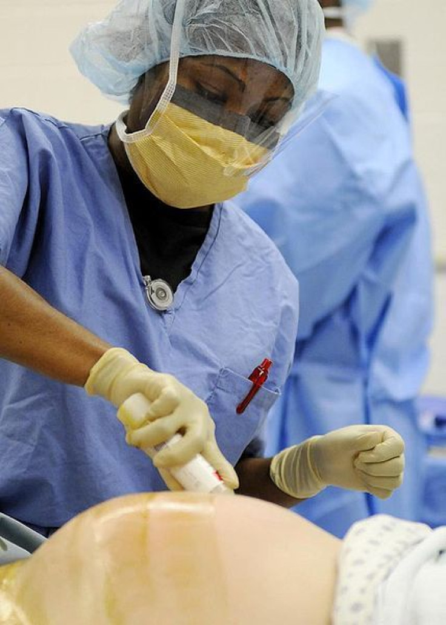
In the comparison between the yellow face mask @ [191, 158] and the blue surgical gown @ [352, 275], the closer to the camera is the yellow face mask.
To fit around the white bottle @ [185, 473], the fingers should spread 0.1 feet.
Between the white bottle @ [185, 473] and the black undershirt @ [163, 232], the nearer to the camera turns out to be the white bottle.
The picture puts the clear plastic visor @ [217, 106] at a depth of 5.3 feet.
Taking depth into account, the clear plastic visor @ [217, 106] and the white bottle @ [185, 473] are 1.5 feet apart.
